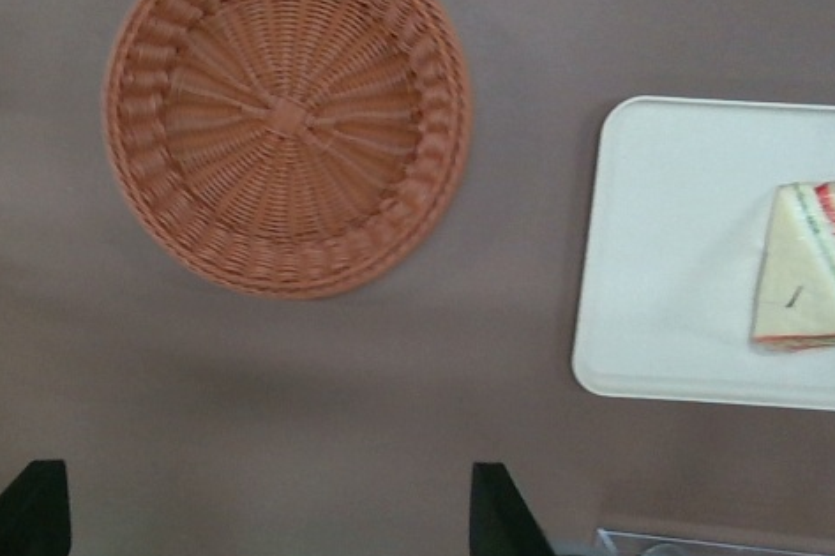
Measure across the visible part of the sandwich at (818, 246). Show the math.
True span ≈ 13.9 cm
Edges: (818, 184), (818, 345)
Span in the image = 345 − 184 = 161 px
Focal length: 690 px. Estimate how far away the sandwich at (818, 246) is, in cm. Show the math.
Distance = focal length × true span ÷ span in the image = 690 × 13.9 ÷ 161 = 59.6 cm
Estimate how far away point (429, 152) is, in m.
0.56
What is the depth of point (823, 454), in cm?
62.2
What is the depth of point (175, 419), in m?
0.65
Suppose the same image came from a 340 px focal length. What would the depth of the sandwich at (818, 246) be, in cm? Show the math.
Distance = focal length × true span ÷ span in the image = 340 × 13.9 ÷ 161 = 29.4 cm
